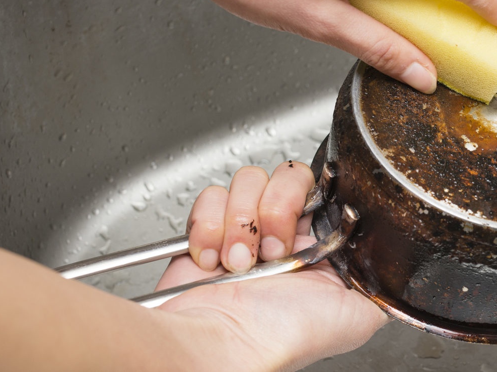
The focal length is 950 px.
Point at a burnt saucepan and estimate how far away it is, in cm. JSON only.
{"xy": [469, 199], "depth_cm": 41.2}
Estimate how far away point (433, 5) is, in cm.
45.2
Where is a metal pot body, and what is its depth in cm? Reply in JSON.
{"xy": [460, 248], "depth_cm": 40.9}
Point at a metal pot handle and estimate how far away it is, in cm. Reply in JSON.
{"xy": [224, 278], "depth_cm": 46.4}
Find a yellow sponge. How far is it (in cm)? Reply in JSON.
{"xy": [452, 23], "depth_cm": 45.0}
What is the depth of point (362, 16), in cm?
44.4
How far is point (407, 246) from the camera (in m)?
0.419
